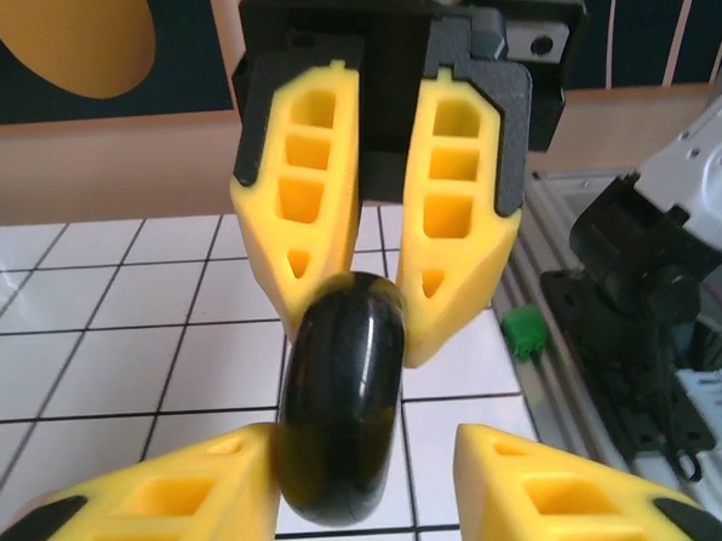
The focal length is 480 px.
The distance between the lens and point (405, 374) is 40.9 cm.
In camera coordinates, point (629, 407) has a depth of 36.6 cm.
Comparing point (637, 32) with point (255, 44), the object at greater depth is point (637, 32).
